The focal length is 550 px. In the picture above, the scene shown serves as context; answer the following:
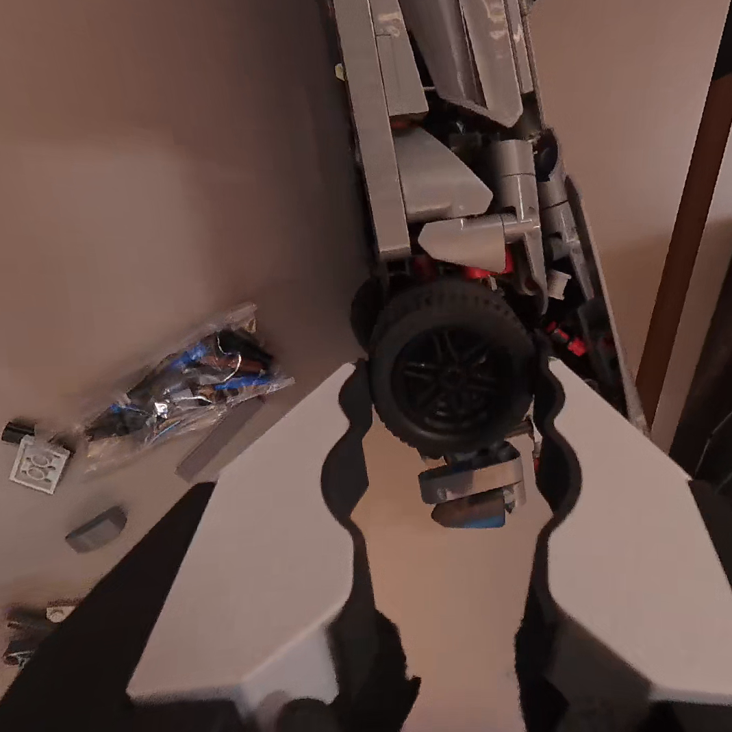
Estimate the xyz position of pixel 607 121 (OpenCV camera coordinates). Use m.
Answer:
(0.121, -0.120, 0.269)

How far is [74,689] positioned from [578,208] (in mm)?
166

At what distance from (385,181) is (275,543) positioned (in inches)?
3.54

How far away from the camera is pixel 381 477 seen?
0.279 meters

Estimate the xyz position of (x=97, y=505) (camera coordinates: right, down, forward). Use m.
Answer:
(-0.113, 0.062, 0.256)

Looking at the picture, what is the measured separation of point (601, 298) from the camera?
0.543 feet

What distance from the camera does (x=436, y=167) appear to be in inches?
5.42

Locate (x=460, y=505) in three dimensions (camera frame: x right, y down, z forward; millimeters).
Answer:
(29, 42, 157)

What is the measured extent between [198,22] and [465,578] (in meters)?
0.282

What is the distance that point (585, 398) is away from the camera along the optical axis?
108mm

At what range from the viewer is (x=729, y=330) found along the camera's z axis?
0.940ft

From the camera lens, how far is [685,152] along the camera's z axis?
0.279 m

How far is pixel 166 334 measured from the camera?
249 mm

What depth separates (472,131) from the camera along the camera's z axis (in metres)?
0.145

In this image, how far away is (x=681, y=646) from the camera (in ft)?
0.192
